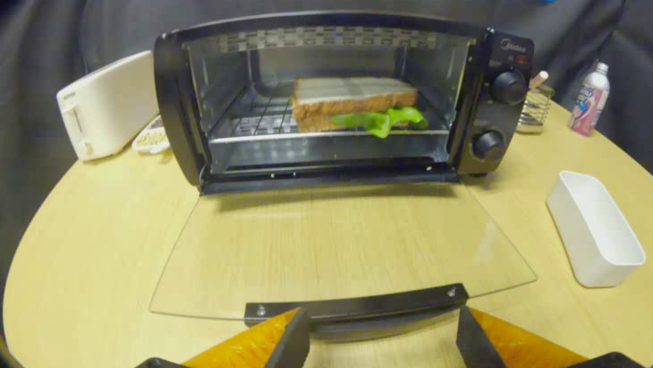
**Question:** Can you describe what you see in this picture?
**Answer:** An open black toaster oven with a sandwich inside sits on a light wooden table, with a white toaster, a white container and a few other items around it, and my gripper's fingers show at the bottom.

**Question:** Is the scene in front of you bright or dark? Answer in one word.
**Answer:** Bright

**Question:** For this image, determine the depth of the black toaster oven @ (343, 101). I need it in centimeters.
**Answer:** about 23.7 cm

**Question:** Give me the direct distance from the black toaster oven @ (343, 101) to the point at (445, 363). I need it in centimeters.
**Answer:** about 23.8 cm

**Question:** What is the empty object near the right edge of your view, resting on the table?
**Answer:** A white rectangular container

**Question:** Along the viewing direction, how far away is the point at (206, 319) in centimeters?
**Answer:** about 18.8 cm

